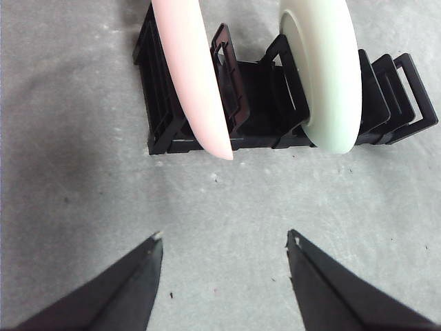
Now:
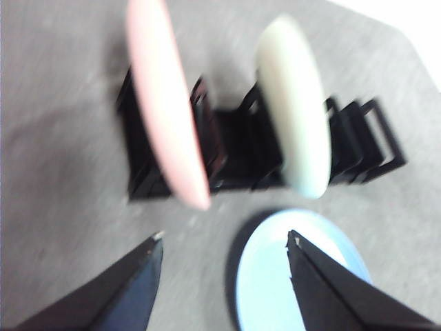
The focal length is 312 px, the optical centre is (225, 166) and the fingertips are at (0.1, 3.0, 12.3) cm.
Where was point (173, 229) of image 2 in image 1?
[194, 181]
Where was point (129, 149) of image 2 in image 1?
[149, 100]
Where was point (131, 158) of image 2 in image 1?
[151, 109]
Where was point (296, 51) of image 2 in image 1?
out of view
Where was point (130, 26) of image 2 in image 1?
out of view
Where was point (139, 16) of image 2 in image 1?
out of view
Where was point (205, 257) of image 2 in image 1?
[227, 210]
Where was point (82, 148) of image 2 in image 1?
[101, 99]
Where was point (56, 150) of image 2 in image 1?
[75, 100]
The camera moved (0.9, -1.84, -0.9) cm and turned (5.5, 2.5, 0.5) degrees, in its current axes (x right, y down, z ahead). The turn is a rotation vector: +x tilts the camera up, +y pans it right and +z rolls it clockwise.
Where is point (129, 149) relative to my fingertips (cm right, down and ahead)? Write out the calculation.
In image 1: (149, 100)
Lens distortion: small
Without the rotation = (149, 100) rotated by (-5.5, -2.5, -0.5) degrees = (135, 131)
Parallax in y = 131 − 149 = -18 px
Pixels from centre = 131 − 166 = -35 px
Depth = (focal length × move down − pixels from centre × move ahead) ÷ parallax = (312 × (-1.84) − (-35) × (-0.9)) ÷ (-18) = (-574.08 − 31.5) ÷ (-18) = -605.58 ÷ (-18) = 33.6 cm
Right of the camera = (x − centre x) × depth ÷ focal length = (129 − 225) × 33.6 ÷ 312 = -10.3 cm
Down from the camera = (y − centre y) × depth ÷ focal length = (149 − 166) × 33.6 ÷ 312 = -1.8 cm
From the fingertips = (right, down, depth) − fingertips = (-10.3, -1.8, 33.6) − (0.1, 3.0, 12.3) = (-10.4, -4.8, 21.3) cm
Between the fingers? no
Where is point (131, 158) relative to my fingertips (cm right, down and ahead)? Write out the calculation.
In image 1: (151, 109)
Lens distortion: small
Without the rotation = (151, 109) rotated by (-5.5, -2.5, -0.5) degrees = (137, 140)
Parallax in y = 140 − 158 = -18 px
Pixels from centre = 140 − 166 = -26 px
Depth = (focal length × move down − pixels from centre × move ahead) ÷ parallax = (312 × (-1.84) − (-26) × (-0.9)) ÷ (-18) = (-574.08 − 23.4) ÷ (-18) = -597.48 ÷ (-18) = 33.2 cm
Right of the camera = (x − centre x) × depth ÷ focal length = (131 − 225) × 33.2 ÷ 312 = -10.0 cm
Down from the camera = (y − centre y) × depth ÷ focal length = (158 − 166) × 33.2 ÷ 312 = -0.9 cm
From the fingertips = (right, down, depth) − fingertips = (-10.0, -0.9, 33.2) − (0.1, 3.0, 12.3) = (-10.1, -3.9, 20.9) cm
Between the fingers? no
